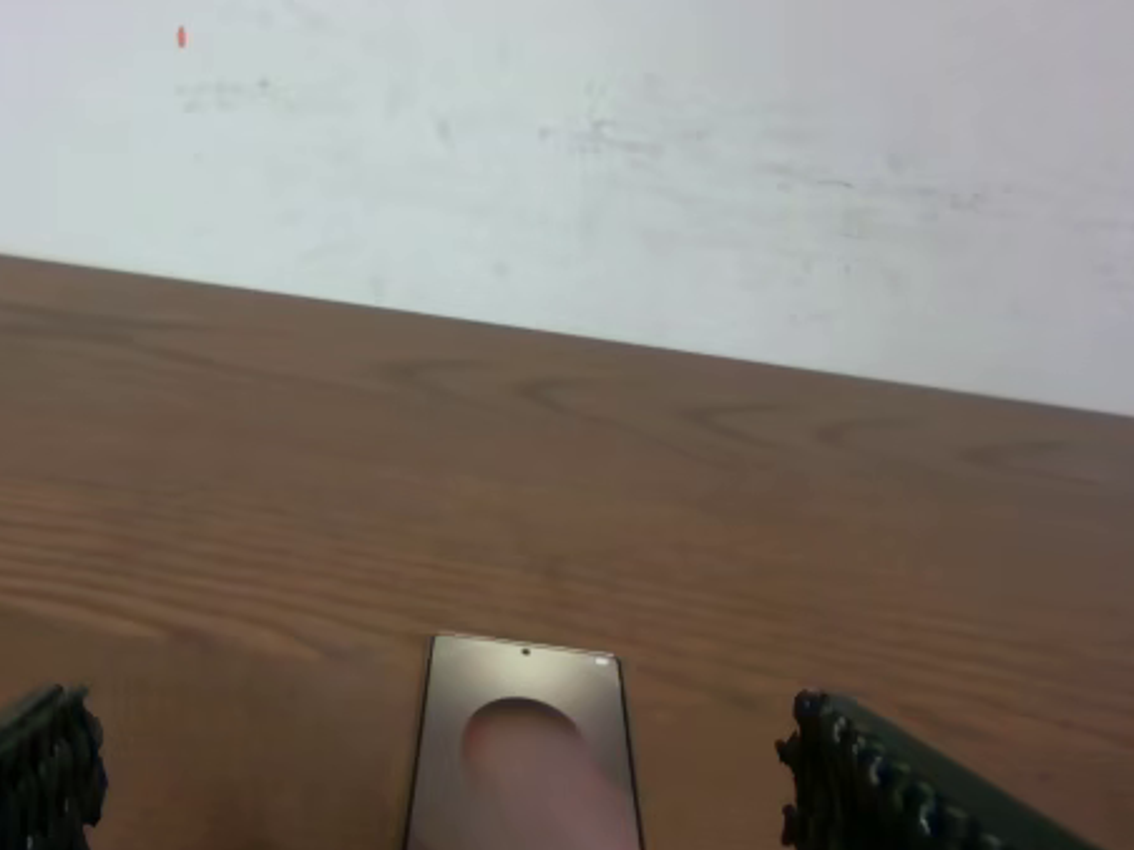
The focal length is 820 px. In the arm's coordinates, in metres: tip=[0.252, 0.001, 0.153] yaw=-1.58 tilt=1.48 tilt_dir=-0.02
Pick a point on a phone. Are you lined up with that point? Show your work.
Phone: pixel (524, 798)
Where the gripper would land if lowered straight down: below the picture
Error right in the picture ≈ 0.046 m
Error up in the picture ≈ 0.110 m
Picture right, in the arm's axes = (cos(yaw), sin(yaw)) = (cos(-1.58), sin(-1.58)) = (-0.009, -1.000)
Picture up, in the arm's axes = (-sin(yaw), cos(yaw)) = (1.000, -0.009)
Move = error right × picture right + error up × picture up = 0.046 × (-0.009, -1.000) + 0.110 × (1.000, -0.009) = (0.110, -0.047) m
Target = tip + move = (0.252, 0.001) + (0.110, -0.047) = (0.362, -0.046) m
Distance to move = √(0.110² + (-0.047)²) = 0.120 m
Lined up (within 0.02 m)? 0.120 ≥ 0.02, so no
